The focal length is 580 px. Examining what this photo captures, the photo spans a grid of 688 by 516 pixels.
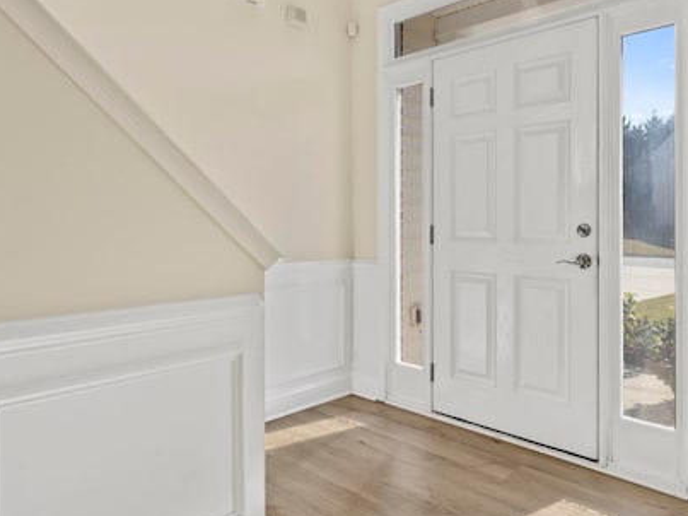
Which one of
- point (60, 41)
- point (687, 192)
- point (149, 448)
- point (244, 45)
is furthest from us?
point (244, 45)

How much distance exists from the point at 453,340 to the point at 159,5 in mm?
2277

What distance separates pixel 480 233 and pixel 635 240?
76cm

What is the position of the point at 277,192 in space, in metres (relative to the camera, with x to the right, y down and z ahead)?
(-0.37, -0.37, 3.25)

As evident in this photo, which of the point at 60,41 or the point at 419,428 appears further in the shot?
the point at 419,428

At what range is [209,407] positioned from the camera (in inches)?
64.7

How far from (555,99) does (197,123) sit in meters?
1.74

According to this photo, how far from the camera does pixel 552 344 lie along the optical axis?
275 cm

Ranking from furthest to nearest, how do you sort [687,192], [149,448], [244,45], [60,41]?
[244,45] > [687,192] > [149,448] > [60,41]

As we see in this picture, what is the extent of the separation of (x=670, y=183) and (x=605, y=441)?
1.14 metres

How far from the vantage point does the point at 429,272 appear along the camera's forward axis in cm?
327

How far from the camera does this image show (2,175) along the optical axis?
1.21 meters

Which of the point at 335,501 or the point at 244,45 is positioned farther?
the point at 244,45

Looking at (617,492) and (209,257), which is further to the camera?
(617,492)

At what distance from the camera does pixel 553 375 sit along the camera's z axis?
275 centimetres

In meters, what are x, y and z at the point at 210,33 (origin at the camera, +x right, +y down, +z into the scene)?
(-0.69, -1.17, 2.94)

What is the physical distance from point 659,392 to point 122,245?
2180 millimetres

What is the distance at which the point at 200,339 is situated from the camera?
63.5 inches

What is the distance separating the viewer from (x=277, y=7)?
3208 millimetres

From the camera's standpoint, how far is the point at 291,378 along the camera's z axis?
3.35 meters

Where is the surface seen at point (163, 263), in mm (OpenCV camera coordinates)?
(-470, 13, 1516)

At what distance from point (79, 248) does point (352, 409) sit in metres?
2.34

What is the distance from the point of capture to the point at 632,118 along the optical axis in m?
2.44
